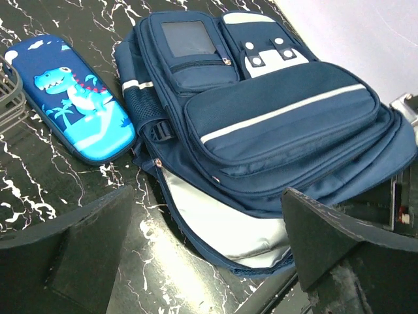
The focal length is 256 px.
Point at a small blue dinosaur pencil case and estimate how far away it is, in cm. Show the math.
Pixel: (75, 98)
Edges: (24, 40), (117, 156)
Size in the image = √((117 − 24)² + (156 − 40)²) = 149 px
Actual size ≈ 21.9 cm
Depth = focal length × actual size ÷ size in the image = 256 × 21.9 ÷ 149 = 37.6 cm
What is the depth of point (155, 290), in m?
0.372
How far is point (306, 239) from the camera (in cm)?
11.1
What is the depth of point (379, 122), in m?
0.293
